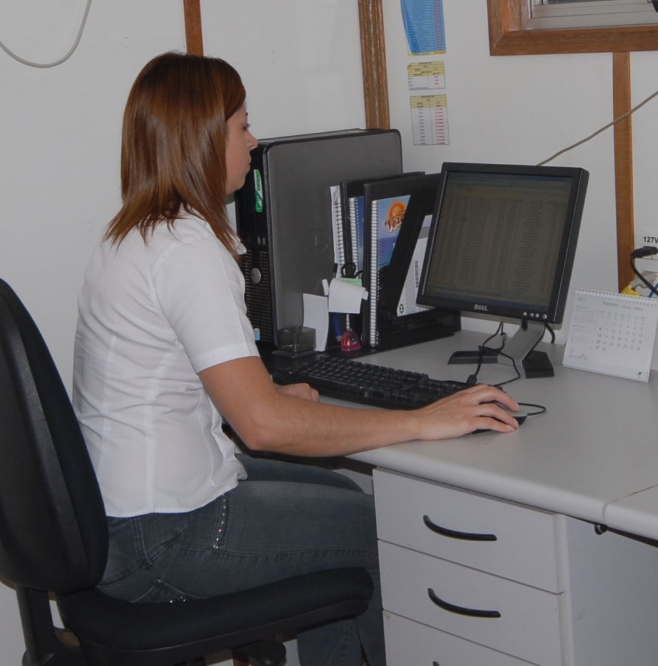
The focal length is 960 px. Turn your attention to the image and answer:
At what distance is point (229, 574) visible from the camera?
1508 mm

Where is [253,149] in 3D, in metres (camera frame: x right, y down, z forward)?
(-0.16, -0.40, 2.08)

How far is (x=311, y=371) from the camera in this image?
1943 mm

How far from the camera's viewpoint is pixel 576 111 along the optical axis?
203 cm

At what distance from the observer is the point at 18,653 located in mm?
2053

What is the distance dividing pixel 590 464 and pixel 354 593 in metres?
0.42

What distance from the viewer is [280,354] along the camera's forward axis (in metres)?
2.12

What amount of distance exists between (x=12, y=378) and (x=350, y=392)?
0.66 meters

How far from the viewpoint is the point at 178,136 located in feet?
5.07

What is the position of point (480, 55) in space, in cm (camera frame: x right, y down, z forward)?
(35, -64, 221)

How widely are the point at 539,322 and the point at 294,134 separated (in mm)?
821

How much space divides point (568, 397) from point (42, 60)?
1234mm

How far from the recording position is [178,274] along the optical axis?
144 cm

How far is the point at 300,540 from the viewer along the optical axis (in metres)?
1.56

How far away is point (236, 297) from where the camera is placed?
147 cm

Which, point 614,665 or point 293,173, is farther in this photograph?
point 293,173

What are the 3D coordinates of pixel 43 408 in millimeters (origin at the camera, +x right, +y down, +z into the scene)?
(-404, 107, 1359)

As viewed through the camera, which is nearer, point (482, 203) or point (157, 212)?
point (157, 212)

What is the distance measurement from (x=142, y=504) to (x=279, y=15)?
134 centimetres

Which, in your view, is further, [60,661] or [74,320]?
[74,320]

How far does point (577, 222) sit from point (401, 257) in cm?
44
